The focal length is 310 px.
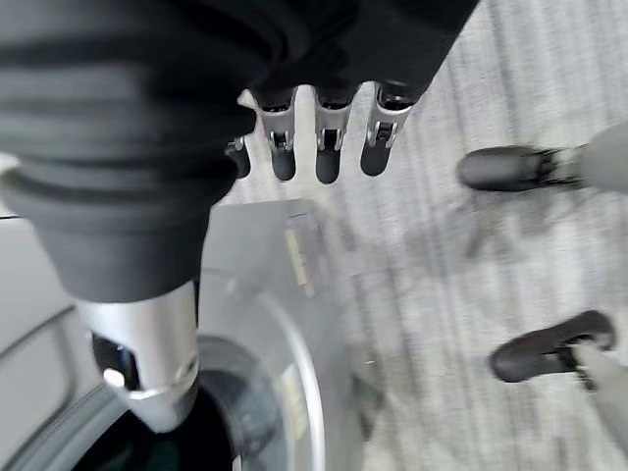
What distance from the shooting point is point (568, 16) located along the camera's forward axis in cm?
42.1

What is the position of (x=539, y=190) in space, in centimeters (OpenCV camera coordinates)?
(36.4, -8.9, 47.2)

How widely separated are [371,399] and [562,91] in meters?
0.609

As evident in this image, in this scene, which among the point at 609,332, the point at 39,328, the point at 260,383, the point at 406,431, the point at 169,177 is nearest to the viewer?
the point at 169,177

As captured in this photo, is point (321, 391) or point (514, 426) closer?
point (321, 391)

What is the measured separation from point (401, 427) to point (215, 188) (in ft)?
2.303

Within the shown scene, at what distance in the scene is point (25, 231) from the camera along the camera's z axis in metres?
0.193

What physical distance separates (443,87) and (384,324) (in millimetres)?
416

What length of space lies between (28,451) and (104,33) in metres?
0.206

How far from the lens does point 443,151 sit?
1.673 feet

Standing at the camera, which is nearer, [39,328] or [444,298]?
[39,328]

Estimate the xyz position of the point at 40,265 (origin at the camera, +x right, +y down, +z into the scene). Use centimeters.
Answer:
(-15.0, 0.9, 18.1)

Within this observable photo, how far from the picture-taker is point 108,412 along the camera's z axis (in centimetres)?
18.9

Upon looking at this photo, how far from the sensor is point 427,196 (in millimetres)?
530

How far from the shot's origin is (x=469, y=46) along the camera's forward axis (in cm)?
47.1

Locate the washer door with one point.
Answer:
(293, 392)

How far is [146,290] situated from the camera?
0.198 ft

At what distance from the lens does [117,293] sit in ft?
0.192
